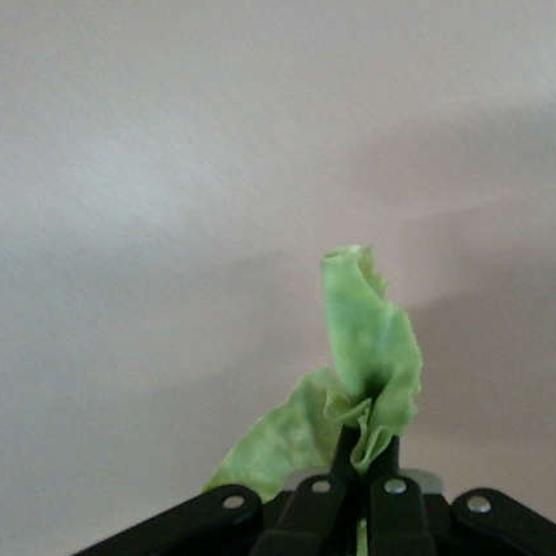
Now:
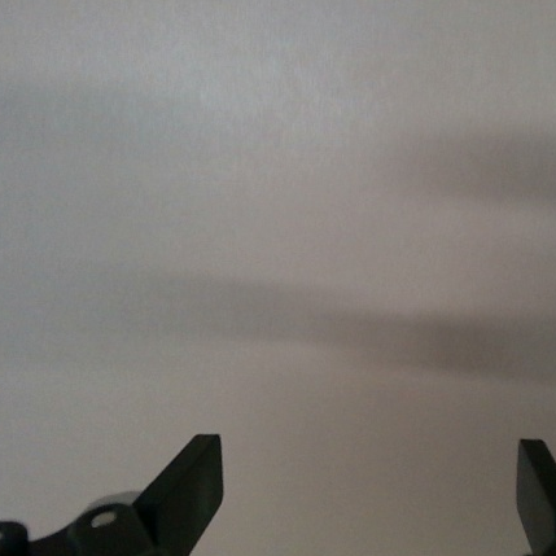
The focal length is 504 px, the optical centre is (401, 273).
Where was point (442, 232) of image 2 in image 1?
[48, 295]
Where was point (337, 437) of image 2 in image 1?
[47, 542]
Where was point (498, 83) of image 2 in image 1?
[29, 128]
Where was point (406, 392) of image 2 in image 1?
[94, 470]
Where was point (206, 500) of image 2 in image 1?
on the gripper
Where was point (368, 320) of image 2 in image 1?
[19, 409]
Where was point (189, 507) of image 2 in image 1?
on the gripper
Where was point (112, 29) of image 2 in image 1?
out of view
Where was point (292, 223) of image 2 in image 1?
out of view
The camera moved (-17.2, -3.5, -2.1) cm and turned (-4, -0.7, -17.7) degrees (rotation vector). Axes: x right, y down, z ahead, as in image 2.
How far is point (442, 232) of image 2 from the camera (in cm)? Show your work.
Same point in image 1: (48, 295)
Lens distortion: small
With the camera's turn undone = (48, 295) rotated by (4, 0.7, 17.7) degrees = (70, 153)
Disparity in x = 70 - 442 = -372 px
Pixels from centre = 70 - 401 = -331 px
Depth = (focal length * move right - pixels from centre * move ahead) / disparity = (504 * (-17.2) - (-331) * (-2.1)) / (-372) = (-8668.8 - 695.1) / (-372) = -9363.9 / (-372) = 25.2 cm
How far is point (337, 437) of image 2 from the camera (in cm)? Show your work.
Same point in image 1: (47, 542)
Lens distortion: small
With the camera's turn undone = (47, 542) rotated by (4, 0.7, 17.7) degrees = (8, 383)
Disparity in x = 8 - 337 = -329 px
Pixels from centre = 8 - 401 = -393 px
Depth = (focal length * move right - pixels from centre * move ahead) / disparity = (504 * (-17.2) - (-393) * (-2.1)) / (-329) = (-8668.8 - 825.3) / (-329) = -9494.1 / (-329) = 28.9 cm
